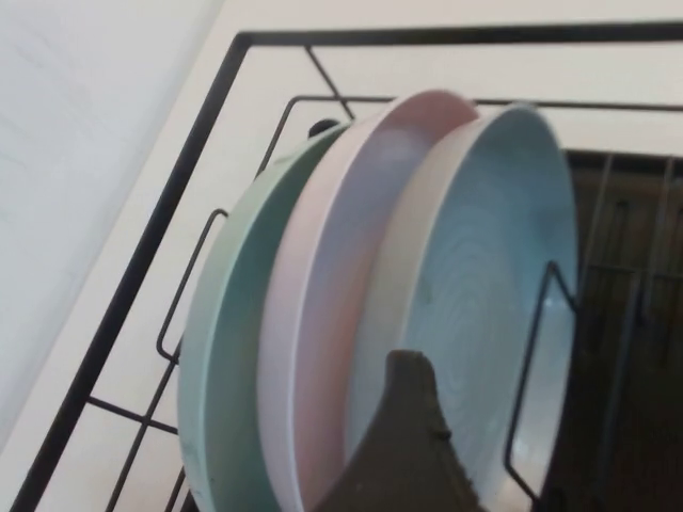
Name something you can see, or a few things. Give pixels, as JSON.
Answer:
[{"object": "pink plate", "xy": [319, 320]}]

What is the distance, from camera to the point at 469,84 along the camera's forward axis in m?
0.481
